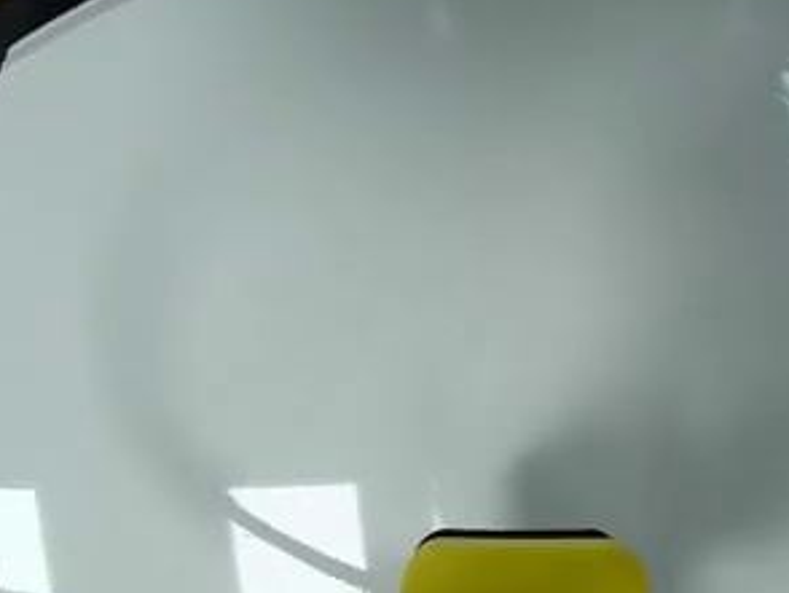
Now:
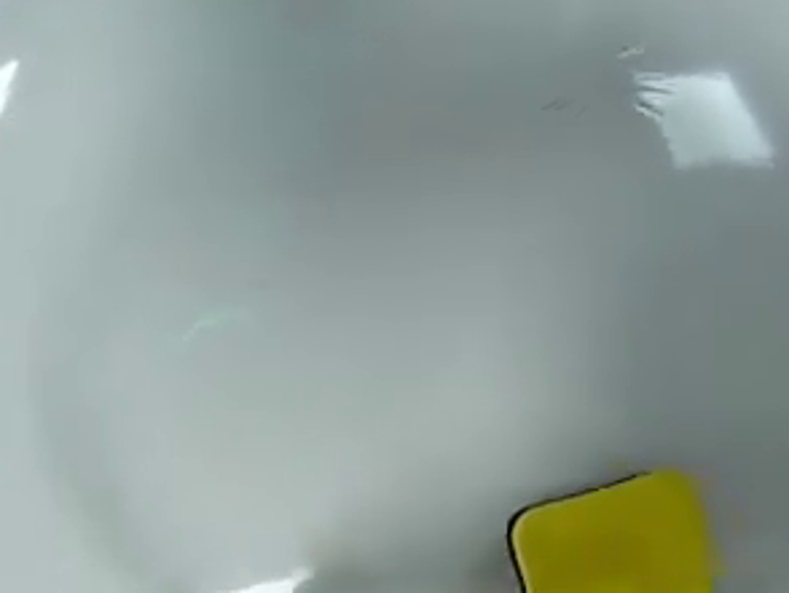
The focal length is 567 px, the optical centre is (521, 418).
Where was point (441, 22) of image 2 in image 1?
[628, 507]
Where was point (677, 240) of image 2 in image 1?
out of view
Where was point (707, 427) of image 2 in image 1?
out of view
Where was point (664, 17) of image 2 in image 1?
out of view
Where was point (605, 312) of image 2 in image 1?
out of view
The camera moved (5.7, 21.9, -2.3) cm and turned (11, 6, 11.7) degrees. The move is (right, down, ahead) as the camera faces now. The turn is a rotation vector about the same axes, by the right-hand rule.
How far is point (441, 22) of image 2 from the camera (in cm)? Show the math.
Match in image 1: (628, 507)
Lens distortion: too large to triangulate
Depth ≈ 19.1 cm
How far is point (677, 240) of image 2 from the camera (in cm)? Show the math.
Match in image 1: out of view, so can't triangulate
Depth ≈ 18.4 cm
